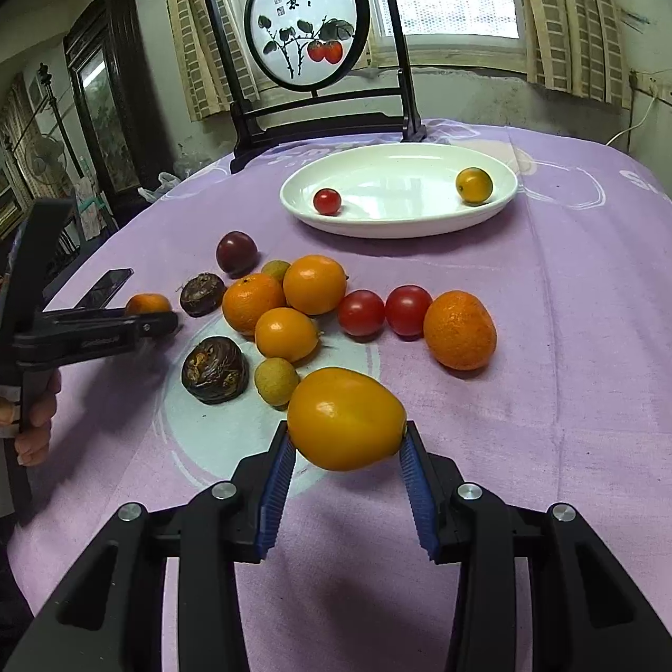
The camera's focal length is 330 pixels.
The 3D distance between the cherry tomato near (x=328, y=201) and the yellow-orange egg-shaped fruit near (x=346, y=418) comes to 26 cm.
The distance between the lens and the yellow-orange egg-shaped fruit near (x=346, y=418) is 10 cm.
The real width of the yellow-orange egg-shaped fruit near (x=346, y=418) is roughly 4 cm.
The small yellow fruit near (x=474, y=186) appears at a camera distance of 27 cm.
